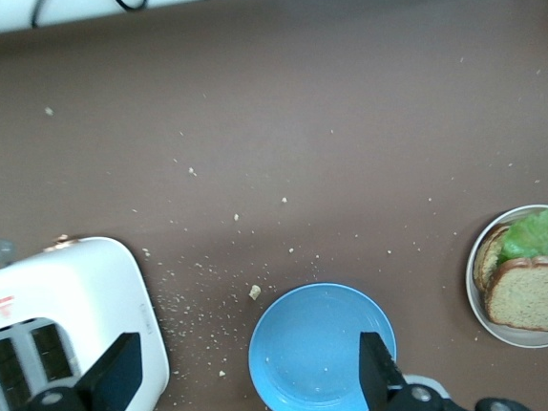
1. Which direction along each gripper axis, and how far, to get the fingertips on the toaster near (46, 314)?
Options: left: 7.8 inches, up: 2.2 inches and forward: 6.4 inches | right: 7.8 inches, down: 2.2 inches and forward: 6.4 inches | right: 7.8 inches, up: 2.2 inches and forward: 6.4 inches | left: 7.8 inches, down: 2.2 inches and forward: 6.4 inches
left: 7.8 inches, down: 2.2 inches and forward: 6.4 inches
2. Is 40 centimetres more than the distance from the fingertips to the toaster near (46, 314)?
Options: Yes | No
Yes
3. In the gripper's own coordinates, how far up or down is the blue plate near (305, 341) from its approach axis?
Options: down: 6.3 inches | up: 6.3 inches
down: 6.3 inches
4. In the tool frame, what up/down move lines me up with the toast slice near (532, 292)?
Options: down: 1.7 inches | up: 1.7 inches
down: 1.7 inches
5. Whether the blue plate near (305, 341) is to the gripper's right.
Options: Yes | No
Yes
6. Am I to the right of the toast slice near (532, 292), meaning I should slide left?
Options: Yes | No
No
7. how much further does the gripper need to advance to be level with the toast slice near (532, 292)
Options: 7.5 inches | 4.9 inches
7.5 inches
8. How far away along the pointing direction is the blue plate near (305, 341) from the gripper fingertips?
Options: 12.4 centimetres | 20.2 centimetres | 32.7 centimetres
32.7 centimetres
